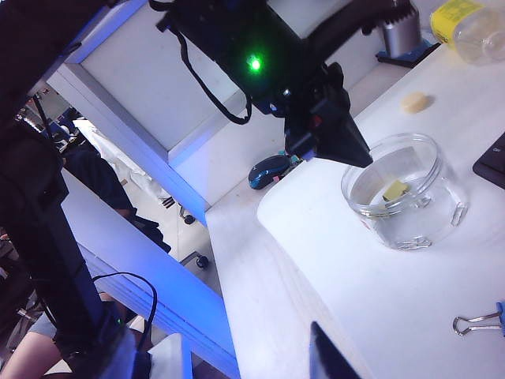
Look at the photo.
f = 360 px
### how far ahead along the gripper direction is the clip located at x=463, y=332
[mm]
113

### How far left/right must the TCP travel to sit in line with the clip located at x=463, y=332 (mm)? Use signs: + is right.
+160

